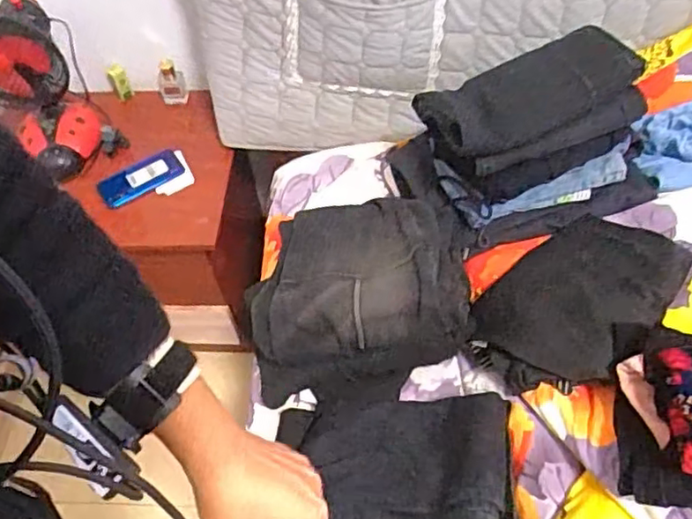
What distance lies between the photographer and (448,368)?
0.918 metres

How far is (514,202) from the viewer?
2.968 ft

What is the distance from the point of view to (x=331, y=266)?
2.989ft

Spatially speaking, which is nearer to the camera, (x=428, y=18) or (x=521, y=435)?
(x=521, y=435)

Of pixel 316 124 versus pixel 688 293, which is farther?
pixel 316 124

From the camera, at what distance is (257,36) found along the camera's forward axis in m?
1.033

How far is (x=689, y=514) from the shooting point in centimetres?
64.9

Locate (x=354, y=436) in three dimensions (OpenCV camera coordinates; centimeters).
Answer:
(1.2, 23.4, 82.8)

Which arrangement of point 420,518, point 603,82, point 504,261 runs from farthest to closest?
point 504,261, point 603,82, point 420,518

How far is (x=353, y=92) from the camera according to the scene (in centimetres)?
109.1

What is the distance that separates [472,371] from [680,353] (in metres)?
0.319

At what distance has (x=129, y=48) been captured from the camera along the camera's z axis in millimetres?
1208

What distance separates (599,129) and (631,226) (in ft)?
0.441

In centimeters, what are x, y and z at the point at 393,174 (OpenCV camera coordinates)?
(8.3, -14.9, 110.9)

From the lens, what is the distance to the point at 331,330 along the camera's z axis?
0.851 meters

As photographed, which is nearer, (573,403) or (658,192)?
(573,403)

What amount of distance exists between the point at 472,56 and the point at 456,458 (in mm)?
639

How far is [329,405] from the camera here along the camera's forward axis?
0.882m

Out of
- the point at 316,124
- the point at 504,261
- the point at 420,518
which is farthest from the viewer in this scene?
the point at 316,124

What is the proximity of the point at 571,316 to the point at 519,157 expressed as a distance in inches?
8.74

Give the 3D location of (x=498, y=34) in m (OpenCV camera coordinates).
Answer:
(0.241, -0.355, 1.011)

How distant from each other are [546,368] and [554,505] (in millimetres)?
165

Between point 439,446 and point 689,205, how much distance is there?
483 millimetres
